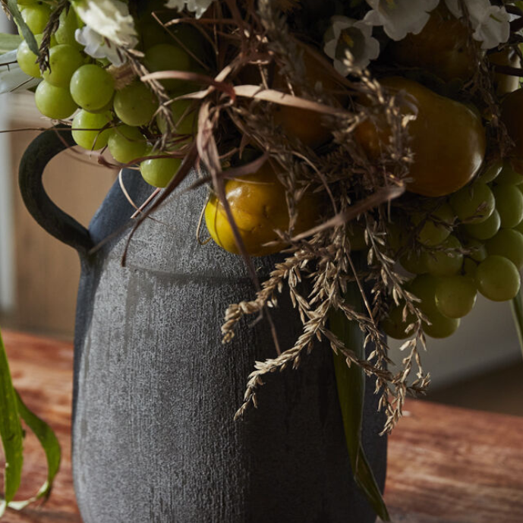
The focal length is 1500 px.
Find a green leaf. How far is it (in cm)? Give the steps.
Position in the image: (355, 404)
Opposite edges: (350, 287), (383, 520)
Apparent size = √((383 − 350)² + (520 − 287)²) = 235 px
Actual size ≈ 11.4 cm
Distance from the camera = focal length × actual size / apparent size = 1500 × 11.4 / 235 = 72.8 cm
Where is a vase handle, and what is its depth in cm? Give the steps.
Position in the image: (39, 193)
Opposite edges: (36, 137), (81, 255)
Apparent size = √((81 − 36)² + (255 − 137)²) = 126 px
Actual size ≈ 6.6 cm
Distance from the camera = focal length × actual size / apparent size = 1500 × 6.6 / 126 = 78.6 cm
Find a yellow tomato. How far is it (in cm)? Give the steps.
Position in the image: (430, 140)
Opposite edges: (382, 83), (475, 174)
Apparent size = √((475 − 382)² + (174 − 83)²) = 130 px
Actual size ≈ 5.5 cm
Distance from the camera = focal length × actual size / apparent size = 1500 × 5.5 / 130 = 63.5 cm
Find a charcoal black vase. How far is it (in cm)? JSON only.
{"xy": [183, 410], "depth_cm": 74.2}
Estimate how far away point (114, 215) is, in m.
0.77
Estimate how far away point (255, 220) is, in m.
0.67
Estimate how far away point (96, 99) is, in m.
0.65
